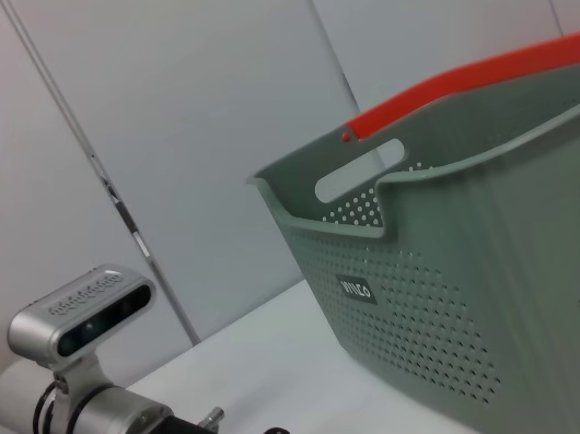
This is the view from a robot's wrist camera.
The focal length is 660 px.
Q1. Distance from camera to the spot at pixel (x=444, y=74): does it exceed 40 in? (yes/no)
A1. No

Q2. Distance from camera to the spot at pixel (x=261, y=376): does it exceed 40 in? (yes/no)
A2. No

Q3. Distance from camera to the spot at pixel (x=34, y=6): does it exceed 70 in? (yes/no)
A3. No

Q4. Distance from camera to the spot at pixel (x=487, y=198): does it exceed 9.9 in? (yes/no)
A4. Yes

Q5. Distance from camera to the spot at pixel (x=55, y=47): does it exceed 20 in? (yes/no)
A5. Yes

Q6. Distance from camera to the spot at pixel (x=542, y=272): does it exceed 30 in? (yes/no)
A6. No

